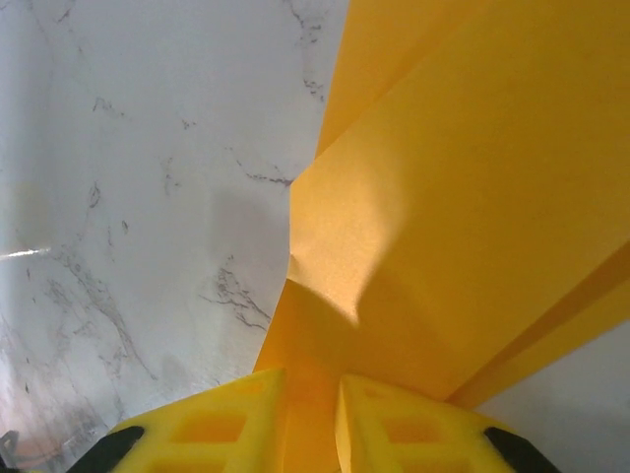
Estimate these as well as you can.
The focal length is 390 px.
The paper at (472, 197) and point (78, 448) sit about 27 centimetres from each other.
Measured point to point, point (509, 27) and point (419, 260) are 4 centimetres apart.
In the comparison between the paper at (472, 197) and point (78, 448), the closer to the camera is the paper at (472, 197).
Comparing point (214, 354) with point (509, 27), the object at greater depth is point (214, 354).
